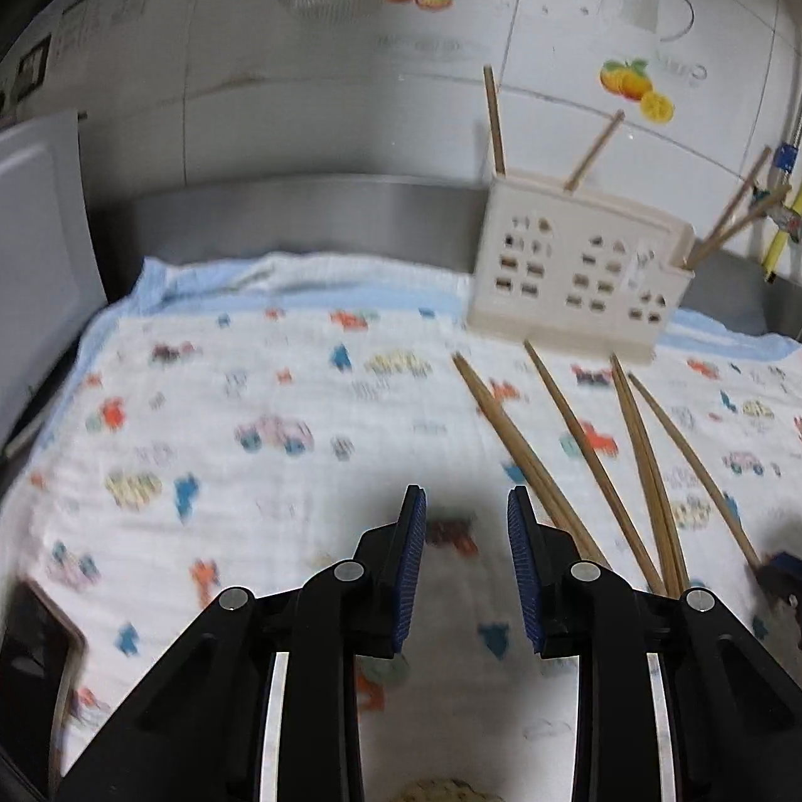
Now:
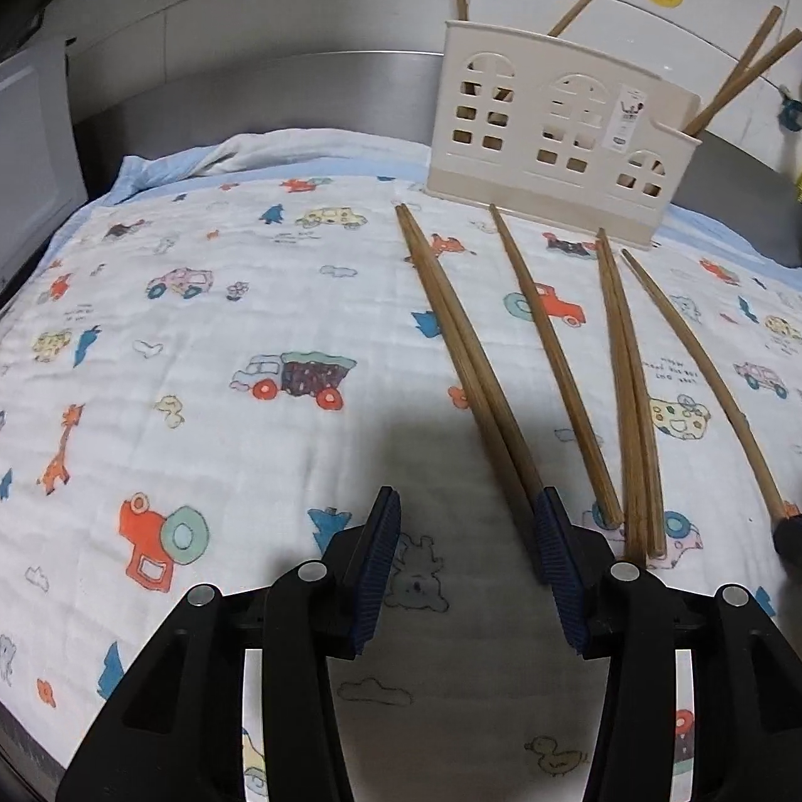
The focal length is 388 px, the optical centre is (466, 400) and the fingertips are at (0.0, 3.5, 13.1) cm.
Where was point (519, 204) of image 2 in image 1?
[548, 339]
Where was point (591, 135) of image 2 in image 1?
[611, 281]
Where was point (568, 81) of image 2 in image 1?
[596, 239]
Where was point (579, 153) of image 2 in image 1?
[600, 296]
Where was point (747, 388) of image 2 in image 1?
[733, 476]
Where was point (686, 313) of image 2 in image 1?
[684, 423]
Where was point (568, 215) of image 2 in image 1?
[588, 345]
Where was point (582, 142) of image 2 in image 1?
[604, 287]
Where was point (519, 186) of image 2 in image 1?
[550, 324]
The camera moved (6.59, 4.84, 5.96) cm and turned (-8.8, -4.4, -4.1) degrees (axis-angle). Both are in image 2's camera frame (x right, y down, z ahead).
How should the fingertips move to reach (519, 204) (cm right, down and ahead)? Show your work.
Match in image 1: (548, 339)
Lens distortion: too large to triangulate
Depth ≈ 26.4 cm
Right of the camera ≈ 4.0 cm
Down from the camera ≈ -14.7 cm
Offset = (right, down, depth) - fingertips = (4.0, -14.7, 26.4) - (0.0, 3.5, 13.1) = (4.0, -18.2, 13.3) cm
Between the fingers? no
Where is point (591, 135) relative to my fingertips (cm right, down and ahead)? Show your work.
Match in image 1: (611, 281)
Lens distortion: too large to triangulate
Depth ≈ 20.9 cm
Right of the camera ≈ 8.5 cm
Down from the camera ≈ -18.1 cm
Offset = (right, down, depth) - fingertips = (8.5, -18.1, 20.9) - (0.0, 3.5, 13.1) = (8.5, -21.6, 7.8) cm
Between the fingers? no
